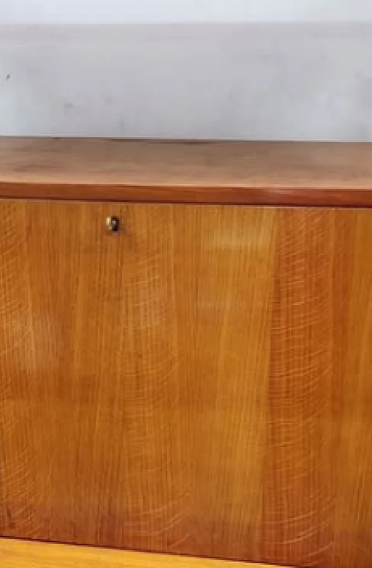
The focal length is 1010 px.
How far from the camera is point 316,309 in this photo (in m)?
1.37

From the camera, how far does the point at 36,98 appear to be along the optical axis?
180 centimetres

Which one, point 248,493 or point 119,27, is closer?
point 248,493

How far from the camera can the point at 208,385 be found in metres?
1.42

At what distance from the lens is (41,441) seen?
1.48m

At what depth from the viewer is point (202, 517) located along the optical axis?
1.46 metres

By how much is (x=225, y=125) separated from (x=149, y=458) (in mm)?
618

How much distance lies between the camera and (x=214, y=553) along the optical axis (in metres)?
1.48

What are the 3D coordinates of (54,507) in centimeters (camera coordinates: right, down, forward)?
(-20, 34, 150)

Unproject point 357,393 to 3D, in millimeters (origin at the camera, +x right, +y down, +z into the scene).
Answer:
(233, 151, 1389)

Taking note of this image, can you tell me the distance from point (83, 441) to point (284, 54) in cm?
73

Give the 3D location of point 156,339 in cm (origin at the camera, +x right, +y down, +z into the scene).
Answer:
(-4, 8, 141)

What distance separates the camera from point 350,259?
4.41ft

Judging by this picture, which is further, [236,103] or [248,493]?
[236,103]

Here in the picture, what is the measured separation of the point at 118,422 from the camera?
1449 millimetres

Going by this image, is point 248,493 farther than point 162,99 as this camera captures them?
No

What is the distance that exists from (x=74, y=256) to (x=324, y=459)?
1.47 ft

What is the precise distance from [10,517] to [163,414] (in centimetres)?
31

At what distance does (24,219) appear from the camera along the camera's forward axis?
4.58 ft

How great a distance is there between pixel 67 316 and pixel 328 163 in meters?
0.44
